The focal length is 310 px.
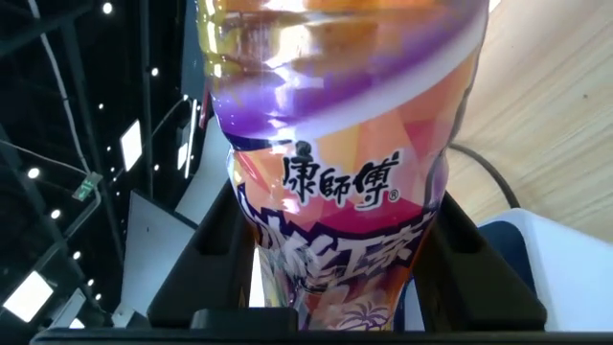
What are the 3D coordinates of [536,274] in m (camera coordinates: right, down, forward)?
(0.081, 0.036, 0.110)

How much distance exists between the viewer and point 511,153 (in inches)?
9.80

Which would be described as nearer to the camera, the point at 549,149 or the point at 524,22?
the point at 549,149

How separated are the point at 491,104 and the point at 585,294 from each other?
25.1cm

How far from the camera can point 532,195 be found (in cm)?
21.6

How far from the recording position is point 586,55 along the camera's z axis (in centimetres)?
22.1

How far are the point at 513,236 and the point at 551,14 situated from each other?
25.5cm

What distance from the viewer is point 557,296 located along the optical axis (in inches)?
3.98

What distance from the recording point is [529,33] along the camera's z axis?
290mm

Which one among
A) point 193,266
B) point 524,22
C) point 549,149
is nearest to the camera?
point 193,266

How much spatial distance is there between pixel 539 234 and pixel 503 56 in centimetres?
27.2

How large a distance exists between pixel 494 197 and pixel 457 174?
0.205 feet

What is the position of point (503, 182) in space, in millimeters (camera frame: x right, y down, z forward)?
(150, 8, 238)

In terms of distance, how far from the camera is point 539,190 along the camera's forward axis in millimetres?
212

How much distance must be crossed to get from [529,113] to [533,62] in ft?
0.177

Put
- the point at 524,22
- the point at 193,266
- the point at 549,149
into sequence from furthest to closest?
the point at 524,22, the point at 549,149, the point at 193,266

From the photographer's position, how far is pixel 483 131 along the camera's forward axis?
295mm

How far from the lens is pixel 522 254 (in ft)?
0.389

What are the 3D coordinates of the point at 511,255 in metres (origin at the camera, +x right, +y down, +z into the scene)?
(0.081, 0.033, 0.124)

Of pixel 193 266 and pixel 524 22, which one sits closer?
pixel 193 266

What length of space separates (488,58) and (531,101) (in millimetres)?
109

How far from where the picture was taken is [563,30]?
251mm
